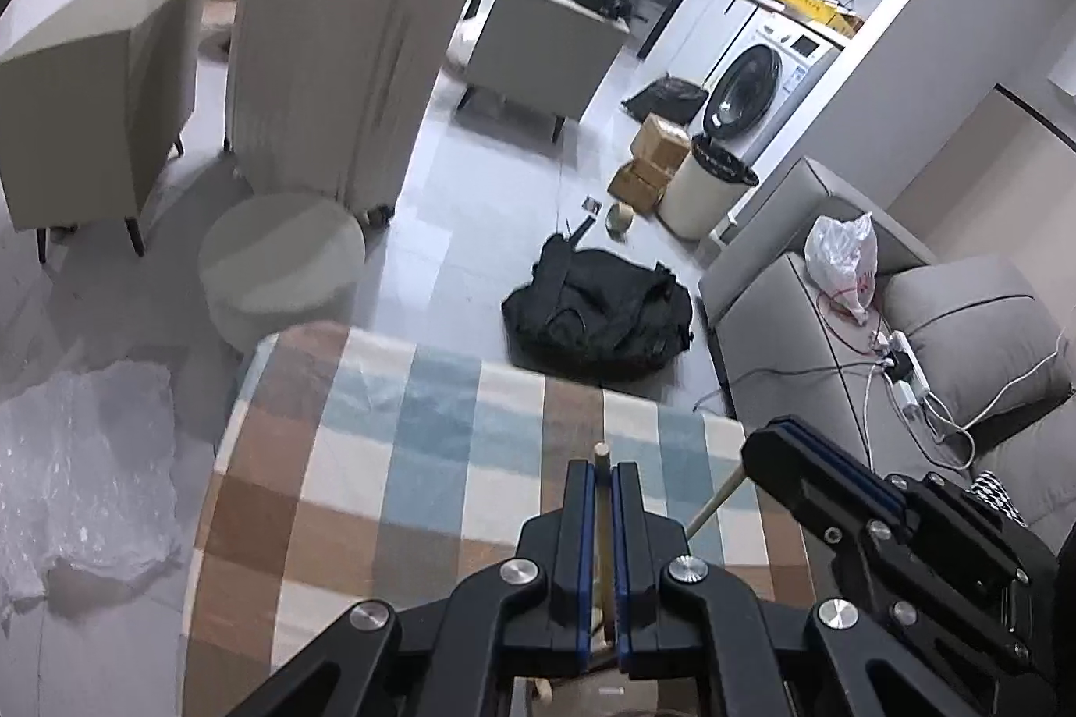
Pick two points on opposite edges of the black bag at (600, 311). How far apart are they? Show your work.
True size ≈ 34.5 cm
Edges: (534, 267), (670, 359)
Size in the image = √((670 - 534)² + (359 - 267)²) = 164 px
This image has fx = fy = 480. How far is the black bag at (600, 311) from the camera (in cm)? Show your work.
Depth = focal length · true size / size in the image = 480 · 34.5 / 164 = 101.0 cm
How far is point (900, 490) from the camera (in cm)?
12.8
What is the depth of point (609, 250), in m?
1.276
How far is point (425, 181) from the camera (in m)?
1.116
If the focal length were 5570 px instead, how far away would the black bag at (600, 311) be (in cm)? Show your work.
Depth = focal length · true size / size in the image = 5570 · 34.5 / 164 = 1171.7 cm
